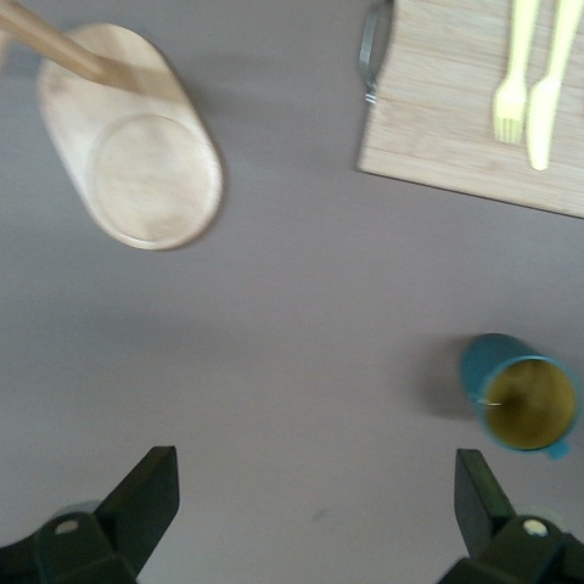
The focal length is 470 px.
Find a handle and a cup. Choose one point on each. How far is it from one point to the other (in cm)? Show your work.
Handle: pixel (38, 35), depth: about 35.7 cm
Cup: pixel (524, 394), depth: about 45.9 cm
Offset across the image: about 50.4 cm
Depth offset = 45.9 - 35.7 = 10.2 cm
Total distance = sqrt(offset across the image^2 + depth offset^2) = sqrt(50.4^2 + 10.2^2) = 51.4 cm
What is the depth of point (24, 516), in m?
0.518
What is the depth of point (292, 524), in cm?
50.5
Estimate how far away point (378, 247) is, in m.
0.463
